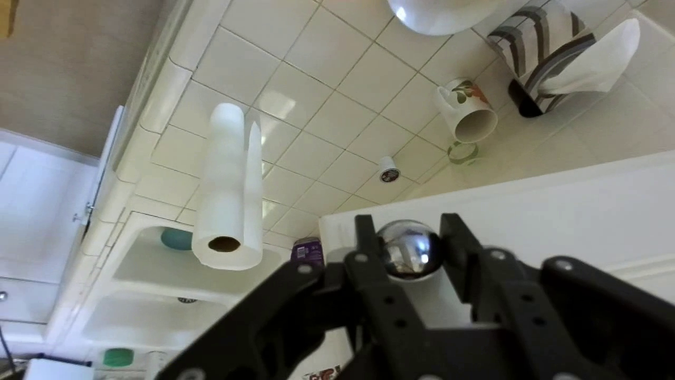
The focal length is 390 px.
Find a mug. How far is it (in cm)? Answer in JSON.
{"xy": [470, 115], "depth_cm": 72.7}
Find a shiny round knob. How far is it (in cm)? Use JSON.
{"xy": [411, 257], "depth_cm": 16.1}
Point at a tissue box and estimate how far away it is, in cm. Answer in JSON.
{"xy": [542, 36], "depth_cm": 59.4}
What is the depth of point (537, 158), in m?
0.744
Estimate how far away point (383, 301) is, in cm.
9.6
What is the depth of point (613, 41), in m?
0.550
